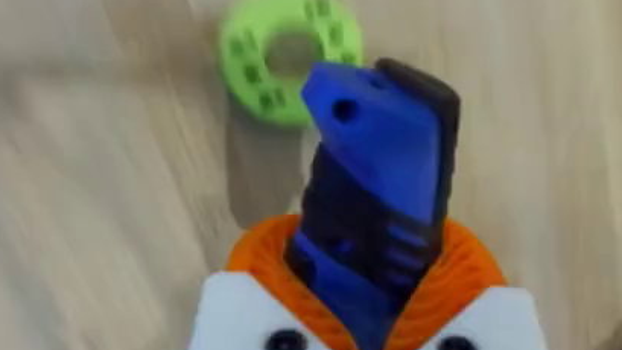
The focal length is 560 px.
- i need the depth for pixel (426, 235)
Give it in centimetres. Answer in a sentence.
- It's roughly 15.2 cm from the lens.
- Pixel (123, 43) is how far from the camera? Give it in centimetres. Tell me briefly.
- 34.4 cm, roughly.
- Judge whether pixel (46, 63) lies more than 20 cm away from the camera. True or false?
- true
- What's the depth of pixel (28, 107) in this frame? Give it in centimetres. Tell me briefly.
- About 34.0 cm from the camera.
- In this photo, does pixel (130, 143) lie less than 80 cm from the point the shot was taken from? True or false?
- true
